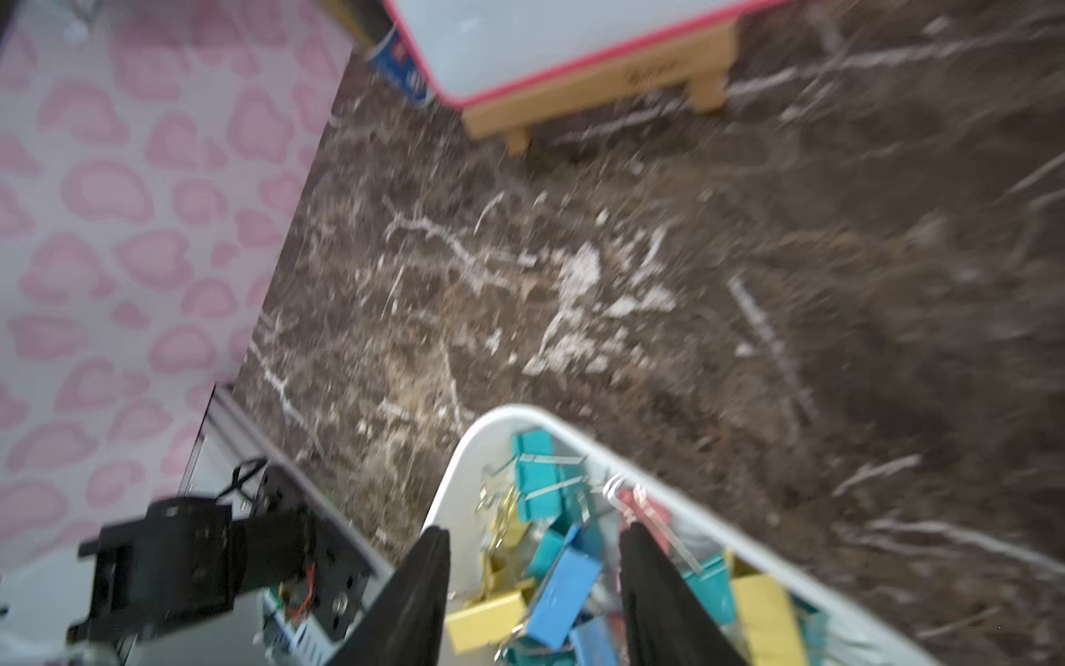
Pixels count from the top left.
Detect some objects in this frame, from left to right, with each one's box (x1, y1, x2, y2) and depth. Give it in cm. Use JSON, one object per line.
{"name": "white plastic bin", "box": [425, 405, 939, 666], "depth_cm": 17.2}
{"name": "yellow binder clip", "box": [444, 590, 527, 654], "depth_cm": 20.7}
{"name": "blue binder clip", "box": [512, 430, 587, 522], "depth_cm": 23.9}
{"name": "blue binder clip", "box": [525, 547, 603, 649], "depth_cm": 19.4}
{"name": "blue binder clip", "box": [528, 518, 579, 583], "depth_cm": 21.3}
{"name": "blue binder clip", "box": [560, 477, 605, 560], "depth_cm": 23.2}
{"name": "teal binder clip", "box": [683, 556, 737, 625], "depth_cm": 18.8}
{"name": "blue binder clip", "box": [791, 594, 829, 666], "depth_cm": 16.6}

